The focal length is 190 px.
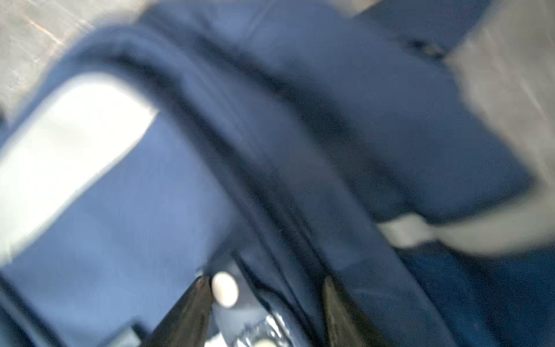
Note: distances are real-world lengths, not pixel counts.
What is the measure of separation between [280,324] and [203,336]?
0.034 meters

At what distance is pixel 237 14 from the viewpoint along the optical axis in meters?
0.085

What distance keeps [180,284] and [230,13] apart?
127 mm

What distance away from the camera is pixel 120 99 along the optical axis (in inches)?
3.37

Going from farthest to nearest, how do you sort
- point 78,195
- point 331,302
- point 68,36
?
1. point 68,36
2. point 78,195
3. point 331,302

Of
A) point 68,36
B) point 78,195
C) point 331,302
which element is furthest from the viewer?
point 68,36

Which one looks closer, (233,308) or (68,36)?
(233,308)

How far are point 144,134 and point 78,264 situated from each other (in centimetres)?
8.0

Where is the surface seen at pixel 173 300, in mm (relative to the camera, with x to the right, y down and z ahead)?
(-50, 65, 107)

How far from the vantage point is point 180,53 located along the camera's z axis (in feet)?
0.270

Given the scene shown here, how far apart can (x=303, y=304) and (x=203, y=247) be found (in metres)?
0.054

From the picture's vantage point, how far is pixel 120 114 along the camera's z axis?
0.087 meters

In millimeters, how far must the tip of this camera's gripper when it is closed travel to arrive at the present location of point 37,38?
264

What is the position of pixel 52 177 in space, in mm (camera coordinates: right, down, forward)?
(-110, 2, 100)

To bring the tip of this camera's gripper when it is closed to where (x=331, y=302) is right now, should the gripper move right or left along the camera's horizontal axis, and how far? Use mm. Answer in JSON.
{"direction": "right", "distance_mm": 28}

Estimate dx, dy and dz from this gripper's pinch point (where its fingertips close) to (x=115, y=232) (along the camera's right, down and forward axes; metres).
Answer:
(-0.076, -0.022, 0.005)

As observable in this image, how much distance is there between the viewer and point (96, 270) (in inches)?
4.09

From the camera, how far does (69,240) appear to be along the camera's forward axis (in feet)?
0.342

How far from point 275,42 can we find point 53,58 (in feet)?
0.663

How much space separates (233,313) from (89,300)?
0.086 metres

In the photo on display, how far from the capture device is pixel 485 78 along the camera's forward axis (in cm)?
8.9

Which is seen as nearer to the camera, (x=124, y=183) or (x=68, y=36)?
(x=124, y=183)

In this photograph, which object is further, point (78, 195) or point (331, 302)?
point (78, 195)

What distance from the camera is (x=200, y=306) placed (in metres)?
0.079

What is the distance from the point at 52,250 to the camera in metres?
0.107

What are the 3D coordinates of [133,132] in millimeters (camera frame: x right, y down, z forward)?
(-59, -17, 87)
